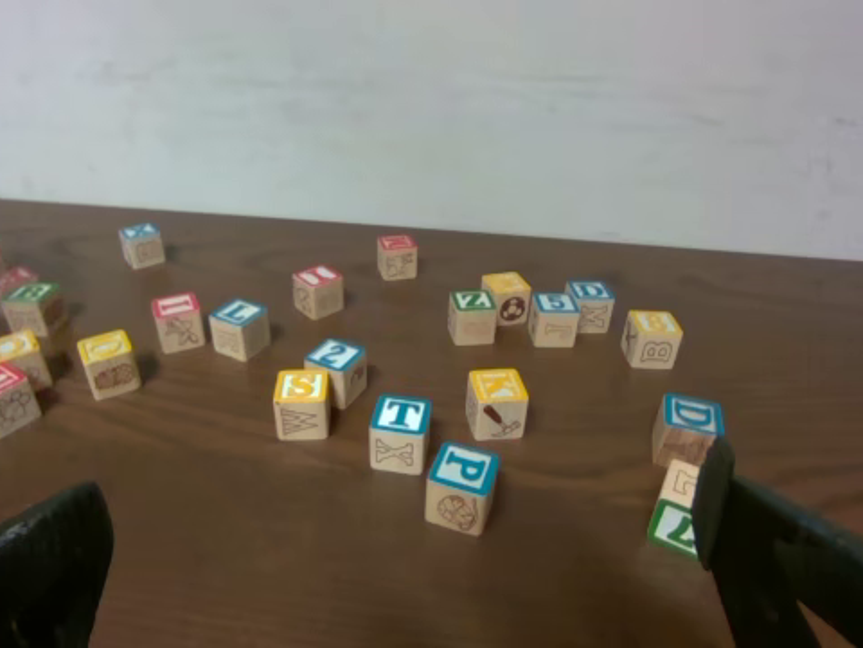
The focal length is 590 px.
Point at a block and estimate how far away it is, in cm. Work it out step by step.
Position in the image: (466, 467)
Endpoints: (450, 527), (470, 447)
Size in the image = sqrt((470 - 450)^2 + (527 - 447)^2) = 82 px
True size: about 4.1 cm
Distance = focal length * true size / size in the image = 590 * 4.1 / 82 = 29.5 cm
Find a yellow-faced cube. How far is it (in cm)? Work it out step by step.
Position in the image: (649, 342)
Endpoints: (650, 367), (653, 311)
Size in the image = sqrt((653 - 650)^2 + (367 - 311)^2) = 56 px
True size: about 3.9 cm
Distance = focal length * true size / size in the image = 590 * 3.9 / 56 = 41.1 cm
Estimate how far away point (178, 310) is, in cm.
41.2
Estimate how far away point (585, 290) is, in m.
0.448
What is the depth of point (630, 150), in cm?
54.6
